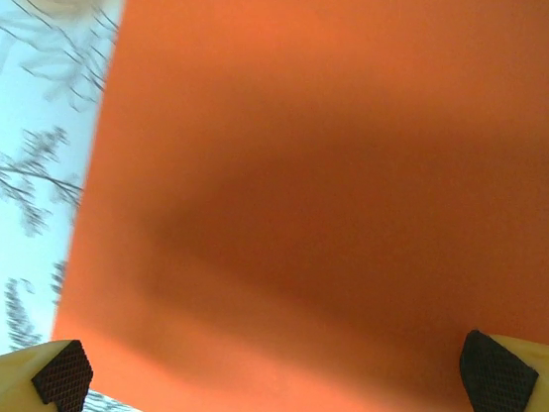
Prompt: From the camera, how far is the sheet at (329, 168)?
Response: 10 cm

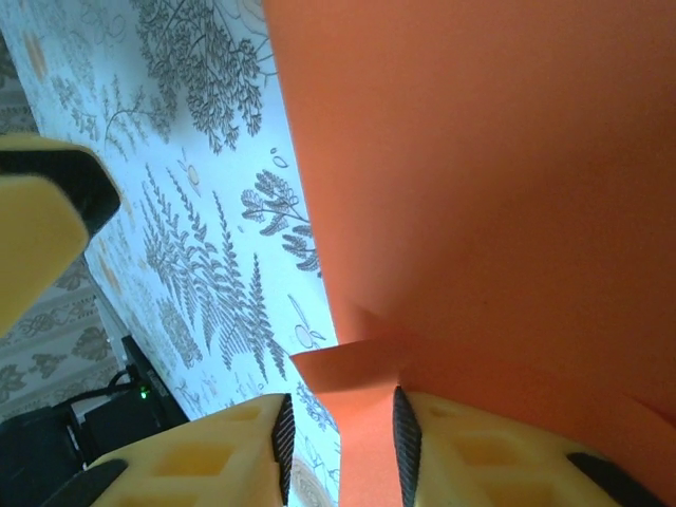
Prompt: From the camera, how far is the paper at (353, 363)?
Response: 9 cm

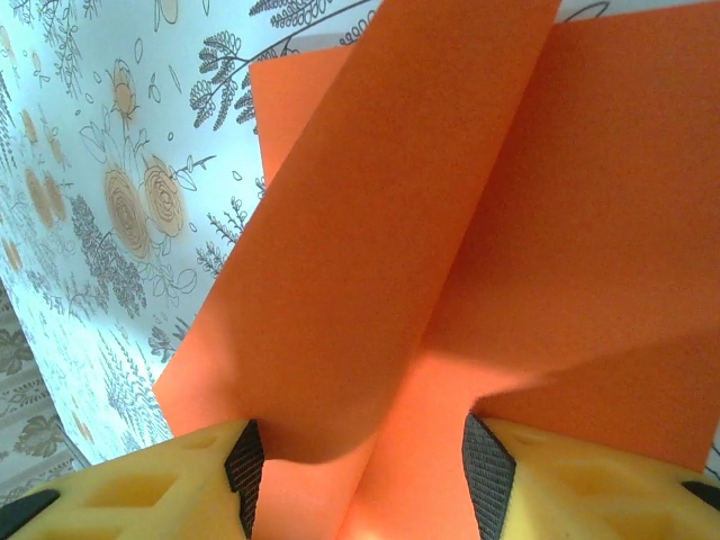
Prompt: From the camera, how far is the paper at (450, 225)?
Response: 7 cm

